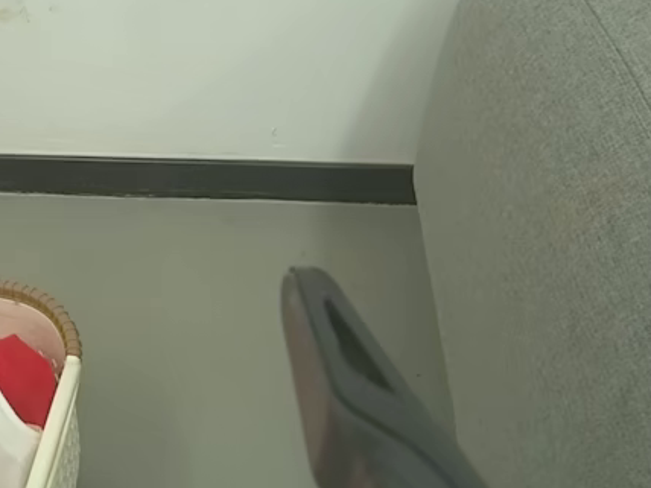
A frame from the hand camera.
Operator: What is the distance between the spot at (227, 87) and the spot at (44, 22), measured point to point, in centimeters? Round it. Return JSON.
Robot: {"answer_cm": 17}
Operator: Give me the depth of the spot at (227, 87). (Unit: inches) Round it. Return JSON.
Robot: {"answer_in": 26}
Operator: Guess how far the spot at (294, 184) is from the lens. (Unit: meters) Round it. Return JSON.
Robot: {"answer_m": 0.74}
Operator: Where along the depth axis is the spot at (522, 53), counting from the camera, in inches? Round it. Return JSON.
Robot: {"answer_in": 16}
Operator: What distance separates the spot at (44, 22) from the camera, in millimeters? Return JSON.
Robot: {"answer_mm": 623}
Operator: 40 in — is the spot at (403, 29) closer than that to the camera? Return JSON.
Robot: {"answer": true}
